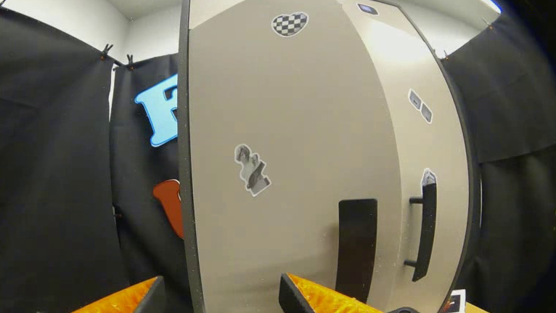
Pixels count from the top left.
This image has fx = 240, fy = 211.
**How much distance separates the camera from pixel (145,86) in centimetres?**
Pixel (145,86) has a depth from the camera of 87.5 cm.

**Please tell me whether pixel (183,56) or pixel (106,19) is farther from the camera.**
Comparing how far pixel (183,56) and pixel (106,19) are from the camera, the farther is pixel (106,19).

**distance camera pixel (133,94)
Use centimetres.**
The depth at pixel (133,94) is 86.4 cm.

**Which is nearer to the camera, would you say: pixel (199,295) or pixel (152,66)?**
Of pixel (199,295) and pixel (152,66), the one in front from the camera's view is pixel (199,295).

